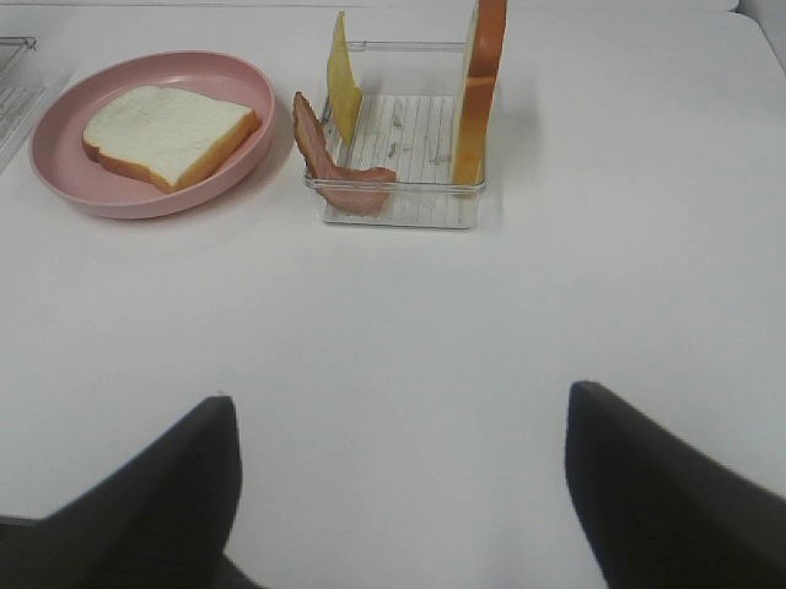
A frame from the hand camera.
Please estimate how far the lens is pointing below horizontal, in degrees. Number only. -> 53
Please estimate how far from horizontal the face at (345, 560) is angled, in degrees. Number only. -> 0
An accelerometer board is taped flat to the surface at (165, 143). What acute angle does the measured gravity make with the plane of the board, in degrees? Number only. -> 89
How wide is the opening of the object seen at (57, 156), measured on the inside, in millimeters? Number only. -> 197
